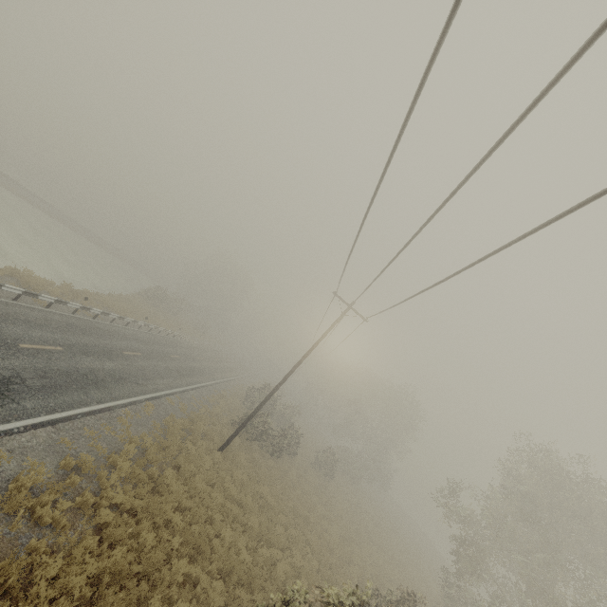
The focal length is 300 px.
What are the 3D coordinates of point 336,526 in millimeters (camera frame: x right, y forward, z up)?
(2247, 20844, -15340)

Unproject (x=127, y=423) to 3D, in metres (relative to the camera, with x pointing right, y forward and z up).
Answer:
(-7.74, 13.34, -5.27)

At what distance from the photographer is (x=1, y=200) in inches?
1284

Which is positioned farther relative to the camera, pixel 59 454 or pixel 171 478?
pixel 171 478

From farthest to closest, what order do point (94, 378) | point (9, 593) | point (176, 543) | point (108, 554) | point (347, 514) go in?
point (347, 514) > point (94, 378) > point (176, 543) > point (108, 554) > point (9, 593)

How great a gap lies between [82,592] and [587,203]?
11600 millimetres

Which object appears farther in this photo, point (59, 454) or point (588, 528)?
point (588, 528)

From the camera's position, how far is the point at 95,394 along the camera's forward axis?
13164 mm

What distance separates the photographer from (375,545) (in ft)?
78.6

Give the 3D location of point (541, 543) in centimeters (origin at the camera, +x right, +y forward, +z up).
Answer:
(1303, 1664, -1318)

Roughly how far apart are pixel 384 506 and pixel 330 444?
1419 cm

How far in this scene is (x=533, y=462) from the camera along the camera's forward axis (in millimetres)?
18781

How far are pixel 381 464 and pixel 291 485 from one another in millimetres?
25513

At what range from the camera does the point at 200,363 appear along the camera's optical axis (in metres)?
32.6

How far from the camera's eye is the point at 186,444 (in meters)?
15.0

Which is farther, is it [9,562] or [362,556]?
[362,556]

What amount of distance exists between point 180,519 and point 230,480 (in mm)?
5259

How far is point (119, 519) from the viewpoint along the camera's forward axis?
8.54 meters

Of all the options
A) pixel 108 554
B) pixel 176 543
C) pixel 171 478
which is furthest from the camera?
pixel 171 478

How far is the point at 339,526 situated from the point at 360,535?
392cm

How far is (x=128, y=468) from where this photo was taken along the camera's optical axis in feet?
33.9

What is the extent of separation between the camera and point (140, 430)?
45.4 feet
